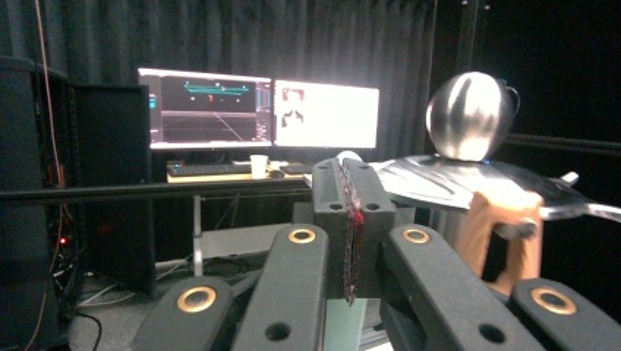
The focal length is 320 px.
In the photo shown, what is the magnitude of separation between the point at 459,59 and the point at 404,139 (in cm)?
109.0

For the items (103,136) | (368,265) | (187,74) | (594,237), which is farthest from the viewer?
(103,136)

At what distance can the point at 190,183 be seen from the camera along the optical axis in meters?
1.009

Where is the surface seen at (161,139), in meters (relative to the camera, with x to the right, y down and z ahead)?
(-0.650, -0.156, 1.397)

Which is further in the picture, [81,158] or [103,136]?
[81,158]

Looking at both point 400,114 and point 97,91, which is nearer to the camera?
point 97,91

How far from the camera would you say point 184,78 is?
1.398 m

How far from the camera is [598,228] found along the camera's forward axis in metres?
1.084

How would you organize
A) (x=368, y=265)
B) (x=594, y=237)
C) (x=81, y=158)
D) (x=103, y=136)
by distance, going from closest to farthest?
(x=368, y=265) < (x=594, y=237) < (x=103, y=136) < (x=81, y=158)

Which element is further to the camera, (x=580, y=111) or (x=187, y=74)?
(x=187, y=74)

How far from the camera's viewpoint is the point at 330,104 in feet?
5.639

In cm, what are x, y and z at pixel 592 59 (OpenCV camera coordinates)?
(95.7, -39.2, 106.3)

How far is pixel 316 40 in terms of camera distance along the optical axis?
207.3 cm

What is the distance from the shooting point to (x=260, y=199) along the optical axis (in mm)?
1939

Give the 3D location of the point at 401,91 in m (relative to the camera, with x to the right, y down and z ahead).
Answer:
(0.709, -0.638, 2.411)

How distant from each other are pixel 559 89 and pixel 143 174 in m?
1.701

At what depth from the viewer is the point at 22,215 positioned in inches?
41.55

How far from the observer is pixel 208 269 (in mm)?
1965

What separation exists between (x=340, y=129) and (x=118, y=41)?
1236 millimetres

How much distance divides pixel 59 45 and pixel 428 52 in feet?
7.728

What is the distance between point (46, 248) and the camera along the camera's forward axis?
111.0 centimetres

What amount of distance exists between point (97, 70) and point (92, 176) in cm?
53.6

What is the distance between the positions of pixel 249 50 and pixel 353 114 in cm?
74.0
